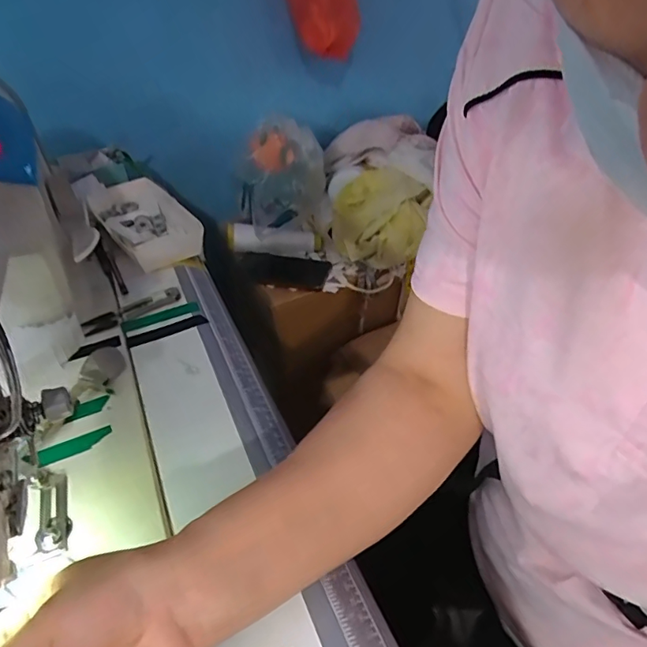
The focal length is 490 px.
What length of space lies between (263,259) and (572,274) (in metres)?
0.70

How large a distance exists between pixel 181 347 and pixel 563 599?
0.37 meters

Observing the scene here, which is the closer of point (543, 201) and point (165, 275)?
point (543, 201)

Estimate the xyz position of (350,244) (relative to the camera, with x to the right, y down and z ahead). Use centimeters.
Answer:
(4.6, -13.4, 83.9)

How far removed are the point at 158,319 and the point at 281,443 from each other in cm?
20.1

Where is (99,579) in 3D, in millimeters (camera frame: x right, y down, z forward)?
(-110, 125, 241)

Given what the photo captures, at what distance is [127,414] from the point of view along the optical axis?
419 mm

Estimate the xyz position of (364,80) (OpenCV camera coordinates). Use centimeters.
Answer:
(8.3, -49.9, 101.4)

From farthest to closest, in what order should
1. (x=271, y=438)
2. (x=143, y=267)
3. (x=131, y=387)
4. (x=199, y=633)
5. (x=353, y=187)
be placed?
1. (x=353, y=187)
2. (x=143, y=267)
3. (x=131, y=387)
4. (x=271, y=438)
5. (x=199, y=633)

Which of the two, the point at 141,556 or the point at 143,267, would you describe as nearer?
the point at 141,556

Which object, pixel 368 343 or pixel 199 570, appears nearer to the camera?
pixel 199 570

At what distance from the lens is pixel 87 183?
66.3cm

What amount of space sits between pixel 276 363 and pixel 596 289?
0.67 m

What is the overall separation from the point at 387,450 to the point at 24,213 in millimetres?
329

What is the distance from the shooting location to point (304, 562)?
275 mm

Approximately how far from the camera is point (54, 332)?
45.5cm

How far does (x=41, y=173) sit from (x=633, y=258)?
1.586ft

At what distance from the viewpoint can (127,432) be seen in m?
0.41

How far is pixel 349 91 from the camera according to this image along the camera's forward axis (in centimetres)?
100.8

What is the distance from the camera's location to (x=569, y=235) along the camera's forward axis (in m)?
0.24

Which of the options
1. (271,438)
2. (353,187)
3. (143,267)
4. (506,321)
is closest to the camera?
(506,321)

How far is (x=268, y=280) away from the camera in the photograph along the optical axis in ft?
2.92

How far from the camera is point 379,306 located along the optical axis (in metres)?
0.90
